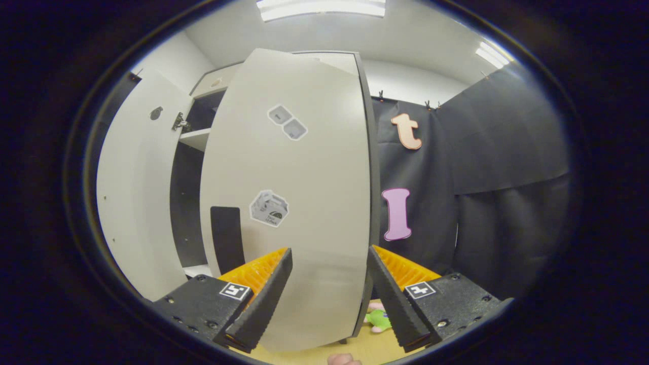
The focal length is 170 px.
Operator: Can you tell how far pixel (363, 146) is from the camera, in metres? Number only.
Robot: 0.273
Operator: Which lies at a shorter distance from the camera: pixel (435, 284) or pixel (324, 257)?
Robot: pixel (435, 284)
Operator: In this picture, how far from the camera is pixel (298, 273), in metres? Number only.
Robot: 0.229
